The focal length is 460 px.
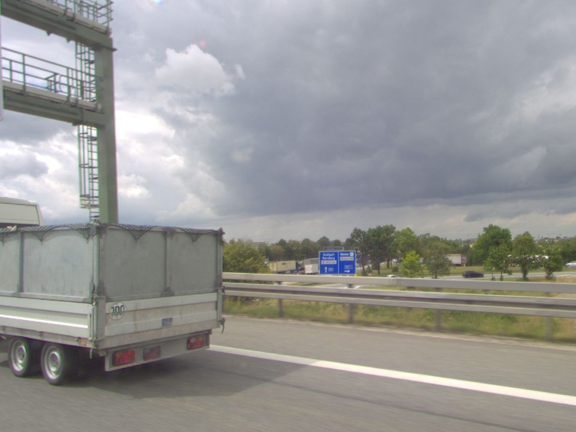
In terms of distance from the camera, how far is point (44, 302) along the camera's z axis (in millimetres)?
5549

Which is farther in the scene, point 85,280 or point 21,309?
point 21,309

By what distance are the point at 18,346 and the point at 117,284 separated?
14.4ft

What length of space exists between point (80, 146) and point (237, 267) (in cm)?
1572

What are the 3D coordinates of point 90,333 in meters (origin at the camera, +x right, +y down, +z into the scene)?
(-2.02, 1.18, 5.01)

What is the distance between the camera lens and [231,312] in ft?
19.0

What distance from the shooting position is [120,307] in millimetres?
4789

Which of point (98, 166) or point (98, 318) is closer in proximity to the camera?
point (98, 318)

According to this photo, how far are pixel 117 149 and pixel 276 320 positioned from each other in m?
11.0

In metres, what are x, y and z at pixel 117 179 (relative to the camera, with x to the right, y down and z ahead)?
(-6.33, -1.29, 18.53)

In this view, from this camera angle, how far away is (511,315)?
24.1ft

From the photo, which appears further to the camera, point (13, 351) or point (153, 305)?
point (13, 351)

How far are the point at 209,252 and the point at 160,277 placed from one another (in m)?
0.71

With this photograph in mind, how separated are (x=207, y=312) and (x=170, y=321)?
1.72 ft

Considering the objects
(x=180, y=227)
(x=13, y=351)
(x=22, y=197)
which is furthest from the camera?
(x=22, y=197)

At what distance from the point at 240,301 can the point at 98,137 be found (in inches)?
608

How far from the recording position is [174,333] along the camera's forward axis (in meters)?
5.02

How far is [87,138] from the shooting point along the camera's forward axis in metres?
19.7

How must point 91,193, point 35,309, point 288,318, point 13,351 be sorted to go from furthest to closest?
point 91,193 > point 288,318 > point 13,351 > point 35,309

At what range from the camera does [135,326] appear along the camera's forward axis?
467 centimetres

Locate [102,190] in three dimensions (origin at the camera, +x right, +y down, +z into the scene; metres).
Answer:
(-6.87, -0.87, 18.55)

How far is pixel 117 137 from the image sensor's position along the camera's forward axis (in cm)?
1863

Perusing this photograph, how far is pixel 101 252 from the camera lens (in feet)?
16.6
